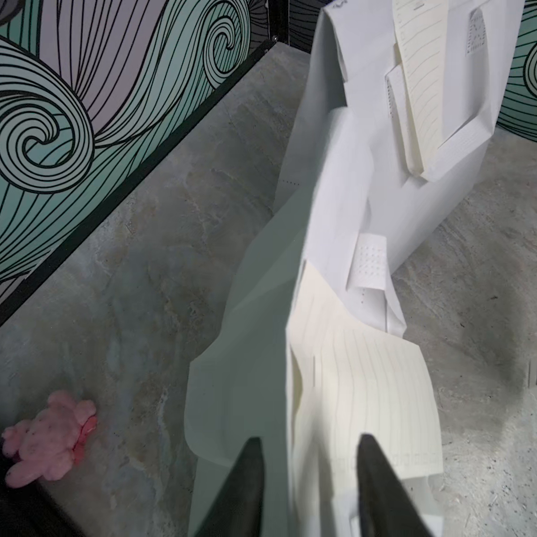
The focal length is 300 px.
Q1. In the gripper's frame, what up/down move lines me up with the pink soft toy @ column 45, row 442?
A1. 6.0 inches down.

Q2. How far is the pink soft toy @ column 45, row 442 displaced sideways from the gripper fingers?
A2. 9.0 inches left.

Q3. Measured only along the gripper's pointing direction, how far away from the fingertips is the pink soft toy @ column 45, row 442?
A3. About 4.2 inches.

